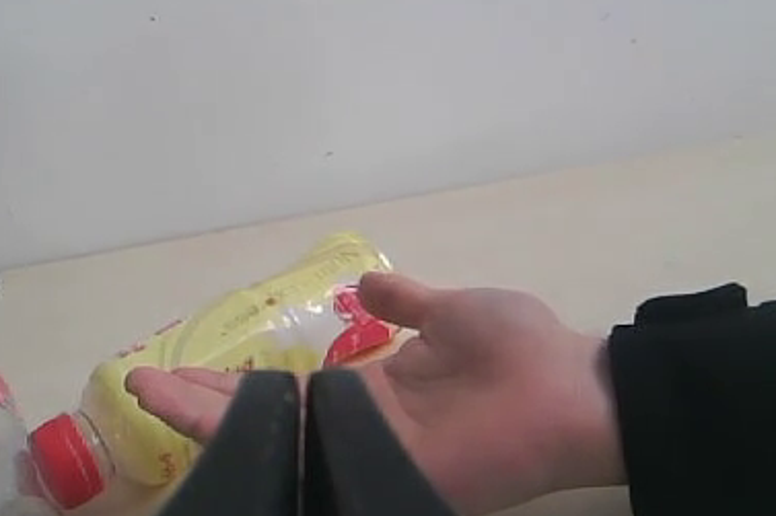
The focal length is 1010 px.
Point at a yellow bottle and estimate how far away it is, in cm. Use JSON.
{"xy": [297, 323], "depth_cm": 47.3}
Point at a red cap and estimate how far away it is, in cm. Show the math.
Location: (60, 449)
Edges: (45, 421), (85, 502)
Span in pixels = sqrt((85 - 45)^2 + (502 - 421)^2) = 90 px
True span ≈ 3.9 cm
Distance from the camera = focal length * true span / span in pixels = 1010 * 3.9 / 90 = 43.8 cm
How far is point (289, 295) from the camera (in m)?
0.482
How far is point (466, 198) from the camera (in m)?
0.665
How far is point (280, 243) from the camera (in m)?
0.674
